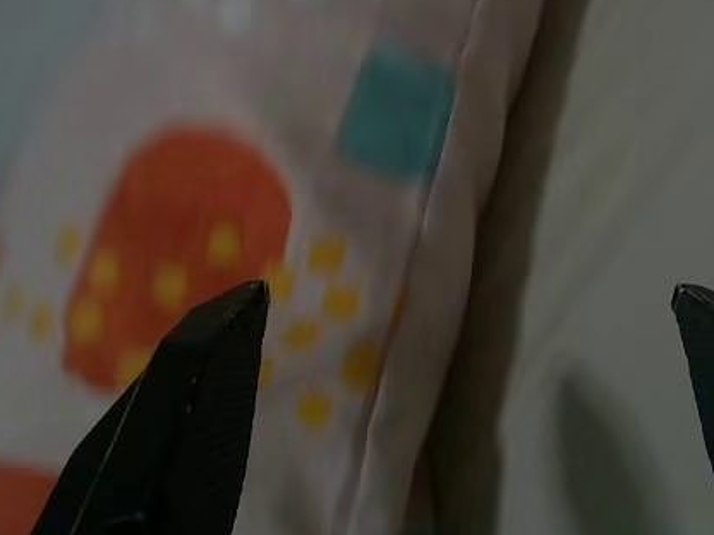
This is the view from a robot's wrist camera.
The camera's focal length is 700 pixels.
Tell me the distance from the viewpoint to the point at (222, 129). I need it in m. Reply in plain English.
Around 0.188 metres.
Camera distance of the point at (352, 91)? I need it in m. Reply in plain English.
Around 0.188 metres.
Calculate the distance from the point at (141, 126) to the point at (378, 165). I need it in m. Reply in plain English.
Somewhere around 0.070 metres.
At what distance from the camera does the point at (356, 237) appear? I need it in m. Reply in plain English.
It's about 0.177 metres away.
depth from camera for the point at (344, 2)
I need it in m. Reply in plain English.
I'd estimate 0.195 metres.
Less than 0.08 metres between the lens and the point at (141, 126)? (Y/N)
N
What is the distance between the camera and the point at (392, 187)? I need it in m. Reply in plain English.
0.184 metres or so.
